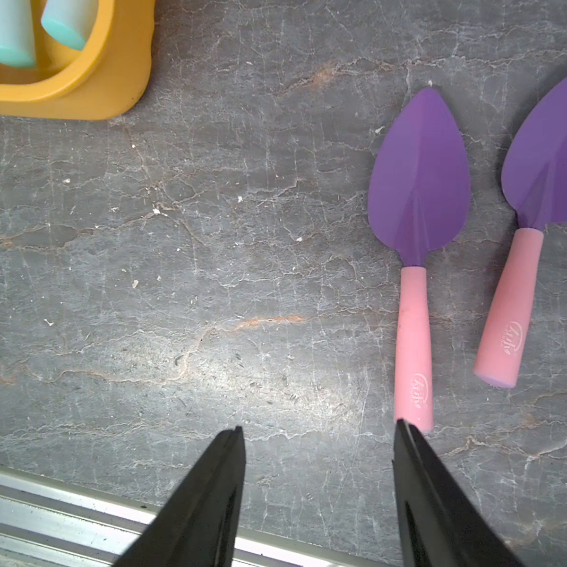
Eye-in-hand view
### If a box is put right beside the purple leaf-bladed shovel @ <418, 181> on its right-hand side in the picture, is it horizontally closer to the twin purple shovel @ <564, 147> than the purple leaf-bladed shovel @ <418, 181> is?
Yes

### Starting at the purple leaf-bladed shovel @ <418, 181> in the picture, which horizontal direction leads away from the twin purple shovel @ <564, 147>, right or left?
Left

